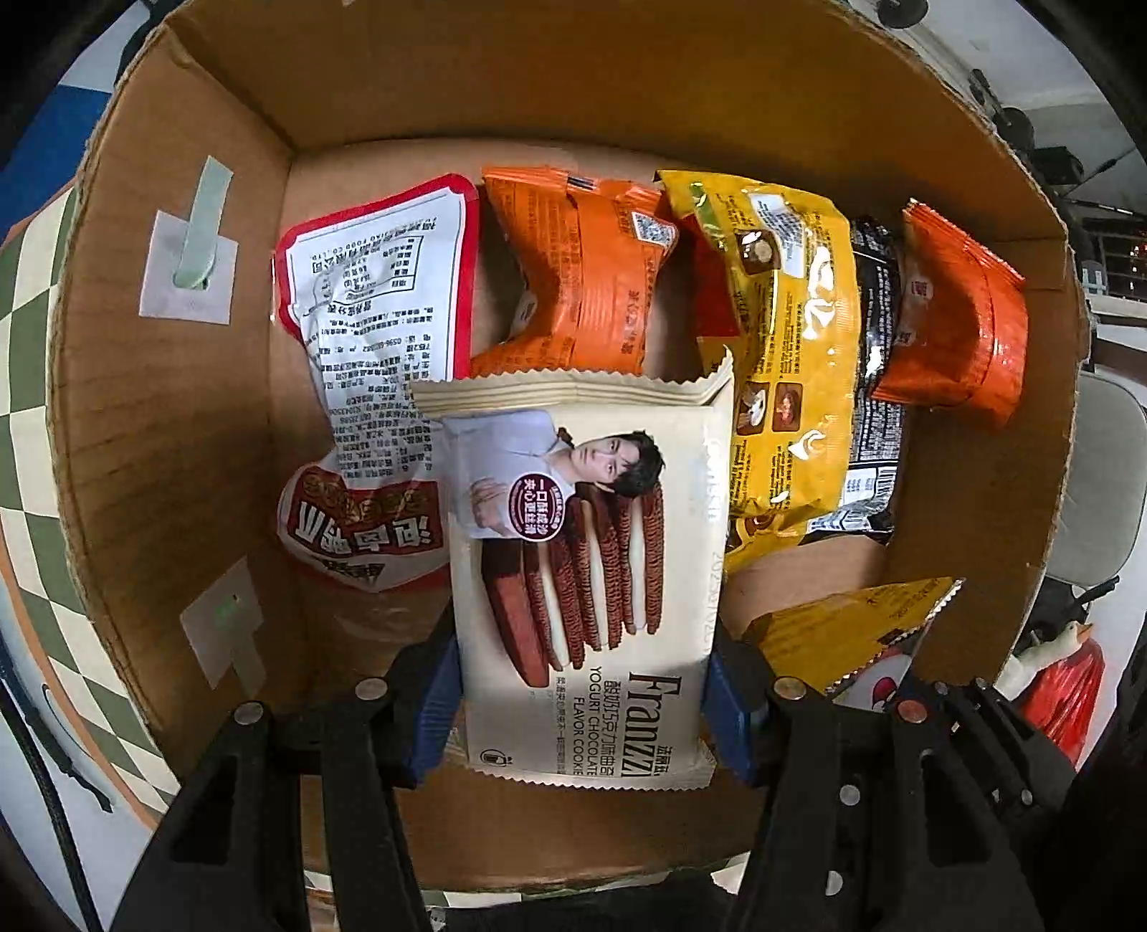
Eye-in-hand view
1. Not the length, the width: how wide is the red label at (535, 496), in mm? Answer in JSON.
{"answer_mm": 11}
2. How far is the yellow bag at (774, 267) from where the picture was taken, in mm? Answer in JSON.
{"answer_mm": 118}
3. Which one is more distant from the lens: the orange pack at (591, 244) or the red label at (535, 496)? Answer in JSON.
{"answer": "orange pack"}
